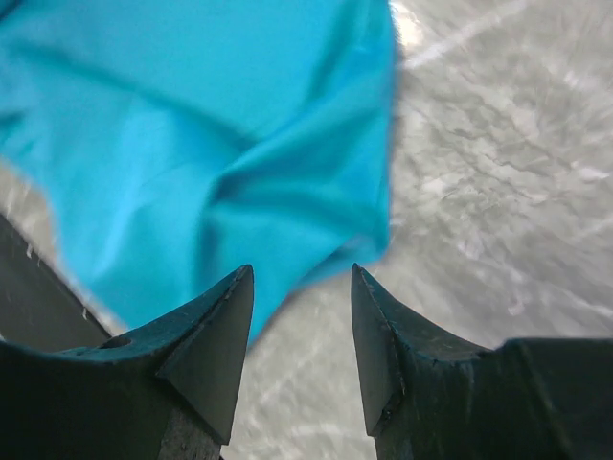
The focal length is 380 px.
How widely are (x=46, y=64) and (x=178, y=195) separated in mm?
169

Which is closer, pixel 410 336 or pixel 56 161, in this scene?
pixel 410 336

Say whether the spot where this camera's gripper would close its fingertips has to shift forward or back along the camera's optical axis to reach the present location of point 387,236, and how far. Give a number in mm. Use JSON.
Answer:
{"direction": "forward", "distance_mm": 84}

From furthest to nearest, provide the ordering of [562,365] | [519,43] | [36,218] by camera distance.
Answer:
[36,218], [519,43], [562,365]

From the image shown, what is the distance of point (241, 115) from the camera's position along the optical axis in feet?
0.789

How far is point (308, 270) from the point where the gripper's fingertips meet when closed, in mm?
71

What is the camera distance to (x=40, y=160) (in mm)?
282

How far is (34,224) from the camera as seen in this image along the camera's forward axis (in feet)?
1.108

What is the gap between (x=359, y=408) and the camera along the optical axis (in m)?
0.275

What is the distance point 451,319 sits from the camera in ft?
0.774

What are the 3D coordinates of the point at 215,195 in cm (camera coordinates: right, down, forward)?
(-5.4, -1.8, 20.7)

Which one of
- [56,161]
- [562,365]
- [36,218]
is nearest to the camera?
[562,365]

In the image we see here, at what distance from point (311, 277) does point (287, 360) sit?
3.06 inches

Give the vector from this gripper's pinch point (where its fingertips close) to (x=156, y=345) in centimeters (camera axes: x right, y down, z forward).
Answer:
(-2.6, 0.5, -7.6)

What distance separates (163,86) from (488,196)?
220 millimetres

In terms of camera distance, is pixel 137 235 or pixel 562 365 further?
pixel 137 235

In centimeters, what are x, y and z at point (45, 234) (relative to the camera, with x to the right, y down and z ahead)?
(-24.2, 0.6, 33.6)

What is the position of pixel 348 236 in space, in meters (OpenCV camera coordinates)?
(0.019, 0.005, 0.211)

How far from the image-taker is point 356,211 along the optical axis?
0.729 ft

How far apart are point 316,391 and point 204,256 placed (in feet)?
0.461

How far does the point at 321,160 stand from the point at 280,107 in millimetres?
46

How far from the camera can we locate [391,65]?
0.203 metres

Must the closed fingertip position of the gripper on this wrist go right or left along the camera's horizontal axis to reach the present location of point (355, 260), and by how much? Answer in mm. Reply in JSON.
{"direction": "right", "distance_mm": 32}

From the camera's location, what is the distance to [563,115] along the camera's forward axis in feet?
0.624

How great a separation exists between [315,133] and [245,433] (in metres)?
0.259

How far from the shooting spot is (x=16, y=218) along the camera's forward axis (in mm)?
343

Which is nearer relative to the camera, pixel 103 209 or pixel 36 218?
pixel 103 209
